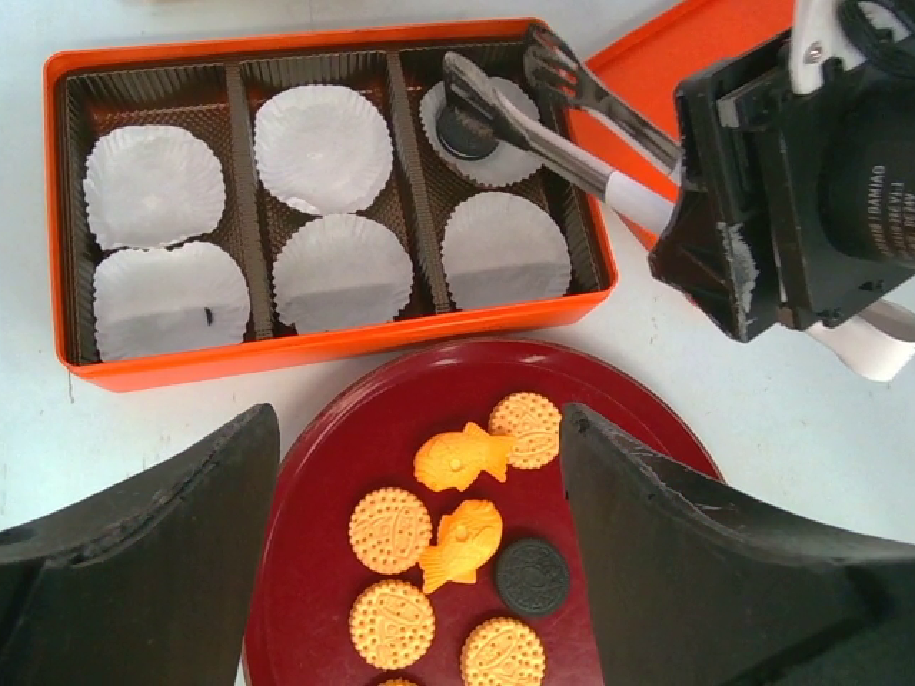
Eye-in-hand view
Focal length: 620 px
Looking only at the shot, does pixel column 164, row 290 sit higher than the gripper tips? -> Yes.
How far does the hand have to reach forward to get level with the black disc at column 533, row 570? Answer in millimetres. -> 46 mm.
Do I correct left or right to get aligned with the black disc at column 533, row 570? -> Right.
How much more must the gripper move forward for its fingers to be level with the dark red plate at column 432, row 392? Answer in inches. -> 5.7 in.
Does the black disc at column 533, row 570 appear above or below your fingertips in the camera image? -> Below.
